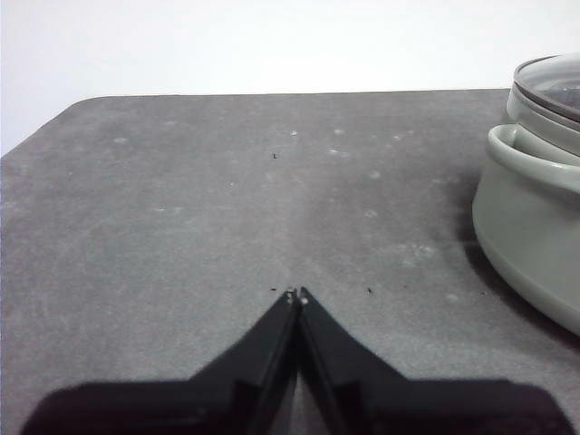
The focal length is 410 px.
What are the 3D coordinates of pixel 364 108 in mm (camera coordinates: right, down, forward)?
(111, -181, 676)

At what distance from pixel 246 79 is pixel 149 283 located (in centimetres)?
51.6

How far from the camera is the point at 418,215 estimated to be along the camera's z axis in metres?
0.40

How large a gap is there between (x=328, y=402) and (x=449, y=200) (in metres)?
0.38

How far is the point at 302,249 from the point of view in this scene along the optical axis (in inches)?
13.81

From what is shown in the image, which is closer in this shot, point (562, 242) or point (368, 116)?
point (562, 242)

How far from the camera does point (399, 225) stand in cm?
38.2

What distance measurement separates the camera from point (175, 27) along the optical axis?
2.240 feet

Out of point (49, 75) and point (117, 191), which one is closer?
point (117, 191)

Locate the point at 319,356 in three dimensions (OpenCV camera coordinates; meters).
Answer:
(0.005, 0.029, 0.087)

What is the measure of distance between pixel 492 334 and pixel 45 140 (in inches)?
22.82

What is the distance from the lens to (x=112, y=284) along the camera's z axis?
1.029 ft

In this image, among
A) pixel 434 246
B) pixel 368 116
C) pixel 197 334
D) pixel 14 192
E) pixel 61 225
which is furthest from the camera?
pixel 368 116

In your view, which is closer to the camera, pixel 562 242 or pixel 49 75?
pixel 562 242

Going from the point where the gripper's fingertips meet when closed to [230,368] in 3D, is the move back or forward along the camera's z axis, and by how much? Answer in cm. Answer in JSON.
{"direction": "back", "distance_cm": 5.0}

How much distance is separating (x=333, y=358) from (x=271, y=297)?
21.8 centimetres

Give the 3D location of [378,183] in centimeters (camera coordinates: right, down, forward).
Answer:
(8.9, -3.8, 45.1)

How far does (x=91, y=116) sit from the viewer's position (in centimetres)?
64.9

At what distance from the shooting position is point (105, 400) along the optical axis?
0.05m

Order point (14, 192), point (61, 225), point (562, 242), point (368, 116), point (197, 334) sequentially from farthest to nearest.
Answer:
point (368, 116) > point (14, 192) > point (61, 225) > point (197, 334) > point (562, 242)

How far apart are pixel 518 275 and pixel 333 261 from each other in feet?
0.43

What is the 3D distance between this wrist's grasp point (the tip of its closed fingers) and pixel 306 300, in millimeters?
15

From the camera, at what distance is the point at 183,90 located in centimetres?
73.4

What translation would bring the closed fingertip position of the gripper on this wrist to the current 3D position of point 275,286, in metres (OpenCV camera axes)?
(-0.016, 0.025, 0.178)

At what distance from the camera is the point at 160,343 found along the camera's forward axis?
26.6cm

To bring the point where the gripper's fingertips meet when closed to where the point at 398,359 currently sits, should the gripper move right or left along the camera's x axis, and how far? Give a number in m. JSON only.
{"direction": "right", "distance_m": 0.063}

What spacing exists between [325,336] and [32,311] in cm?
27.6
